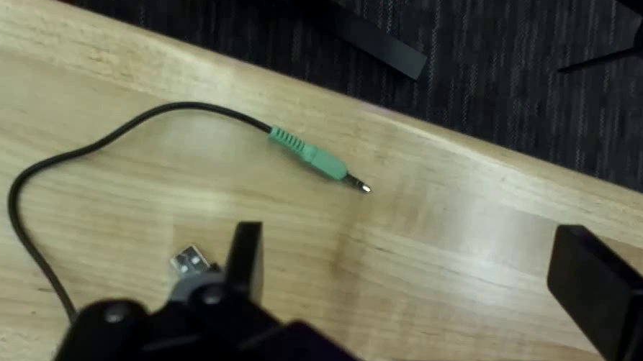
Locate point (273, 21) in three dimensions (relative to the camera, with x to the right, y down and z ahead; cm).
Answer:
(-11.3, -37.1, 123.3)

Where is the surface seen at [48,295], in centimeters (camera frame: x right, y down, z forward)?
(-11.0, 4.7, 21.1)

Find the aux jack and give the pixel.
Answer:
[311,155]

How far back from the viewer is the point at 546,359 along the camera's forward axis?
0.24m

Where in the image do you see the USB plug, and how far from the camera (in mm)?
(189, 259), 218 mm

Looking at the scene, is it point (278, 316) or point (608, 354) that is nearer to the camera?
point (608, 354)

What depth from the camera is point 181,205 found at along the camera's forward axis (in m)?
0.22

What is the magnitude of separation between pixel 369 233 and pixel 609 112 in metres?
1.35

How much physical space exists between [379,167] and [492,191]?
2.08 inches

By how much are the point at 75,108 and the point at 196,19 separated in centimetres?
106.7

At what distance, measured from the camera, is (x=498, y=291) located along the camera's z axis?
0.24 m

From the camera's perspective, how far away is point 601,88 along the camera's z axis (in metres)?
1.36

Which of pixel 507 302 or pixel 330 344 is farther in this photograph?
pixel 507 302

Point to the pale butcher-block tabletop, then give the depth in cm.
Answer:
(462, 228), 23.8 cm

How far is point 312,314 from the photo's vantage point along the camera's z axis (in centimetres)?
22.8

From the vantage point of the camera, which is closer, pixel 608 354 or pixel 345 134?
pixel 608 354

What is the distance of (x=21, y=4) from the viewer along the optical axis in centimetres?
20.8

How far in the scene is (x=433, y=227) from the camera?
23.6 centimetres

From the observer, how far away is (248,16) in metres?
1.22

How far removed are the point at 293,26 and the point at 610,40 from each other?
0.81 m
